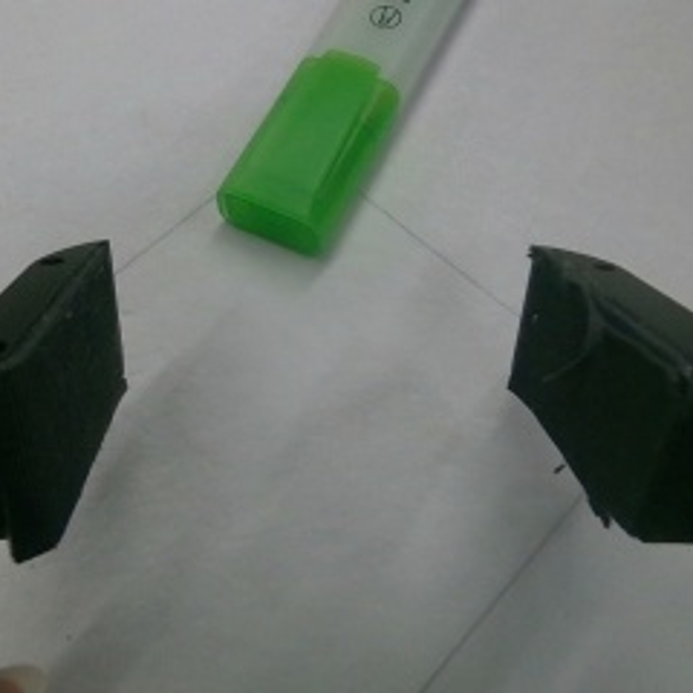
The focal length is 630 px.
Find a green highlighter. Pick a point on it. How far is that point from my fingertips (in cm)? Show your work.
Where the fingertips would meet: at (305, 319), depth ≈ 10.8 cm
Green highlighter: at (293, 186), depth ≈ 12.3 cm
Forward = object depth − fingertip depth = 12.3 − 10.8 = 1.5 cm
Right of the fingertips ≈ -0.2 cm
Down from the fingertips ≈ -2.7 cm
Distance = √(forward² + right² + down²) = √(1.5² + (-0.2)² + (-2.7)²) = 3.1 cm
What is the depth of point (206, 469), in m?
0.113
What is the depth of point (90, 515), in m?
0.111
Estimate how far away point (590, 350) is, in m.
0.087
